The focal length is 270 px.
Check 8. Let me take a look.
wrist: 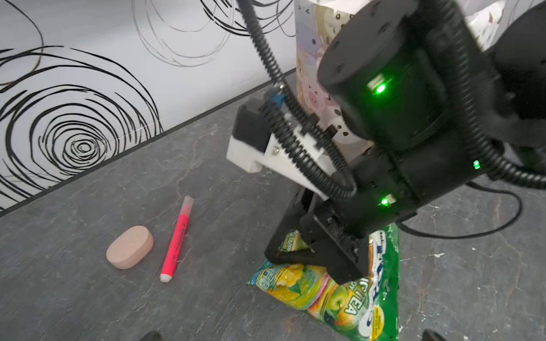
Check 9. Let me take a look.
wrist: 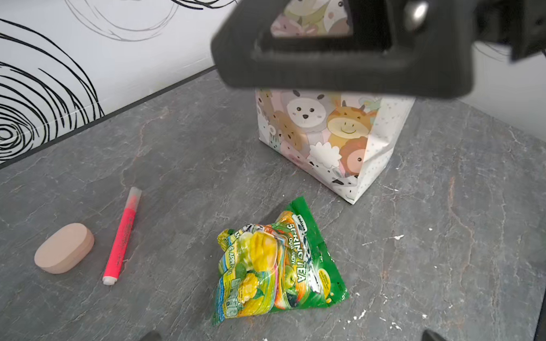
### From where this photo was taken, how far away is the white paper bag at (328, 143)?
Around 36.4 cm.

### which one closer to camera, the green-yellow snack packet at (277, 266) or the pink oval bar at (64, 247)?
The green-yellow snack packet.

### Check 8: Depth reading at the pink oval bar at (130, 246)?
I'd say 38.7 cm.

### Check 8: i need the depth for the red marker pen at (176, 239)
The red marker pen at (176, 239) sits about 40.4 cm away.

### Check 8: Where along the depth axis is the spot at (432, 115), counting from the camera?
Approximately 14.2 cm.

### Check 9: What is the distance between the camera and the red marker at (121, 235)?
36.7 cm, roughly.

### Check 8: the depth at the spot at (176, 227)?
Approximately 41.9 cm.

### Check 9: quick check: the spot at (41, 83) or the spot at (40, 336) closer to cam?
Going with the spot at (40, 336).

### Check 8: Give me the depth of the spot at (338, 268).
About 20.4 cm from the camera.

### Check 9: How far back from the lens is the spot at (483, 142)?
That's 51.8 cm.

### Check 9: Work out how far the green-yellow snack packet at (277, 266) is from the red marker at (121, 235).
The distance is about 21.5 cm.

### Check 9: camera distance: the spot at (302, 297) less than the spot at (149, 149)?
Yes

